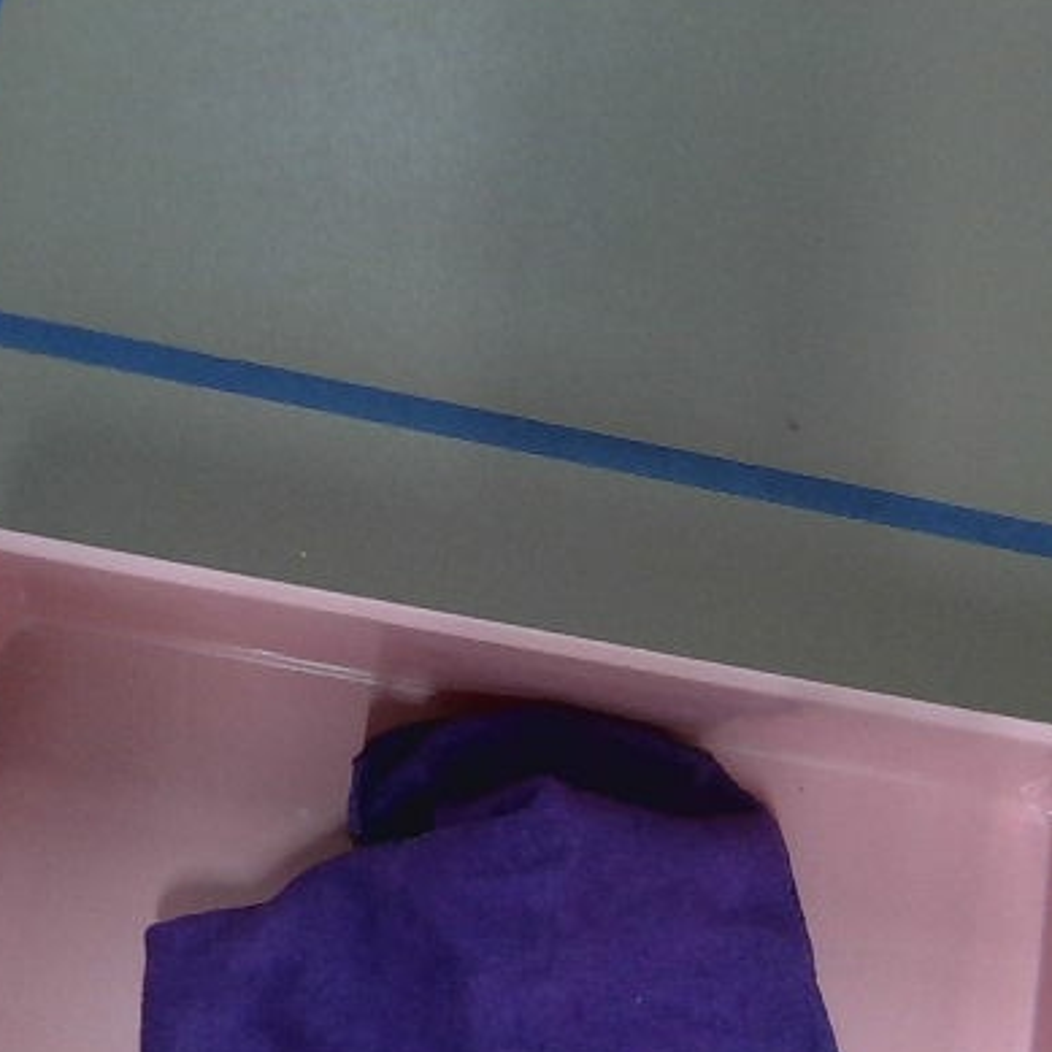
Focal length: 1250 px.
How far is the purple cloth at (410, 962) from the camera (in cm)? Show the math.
Real size ≈ 17.4 cm
Edges: (150, 962), (809, 962)
Apparent size = 809 - 150 = 659 px
Depth = focal length * real size / apparent size = 1250 * 17.4 / 659 = 33.0 cm
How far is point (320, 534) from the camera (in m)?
0.360
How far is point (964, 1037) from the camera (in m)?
0.351
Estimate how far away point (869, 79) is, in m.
0.392
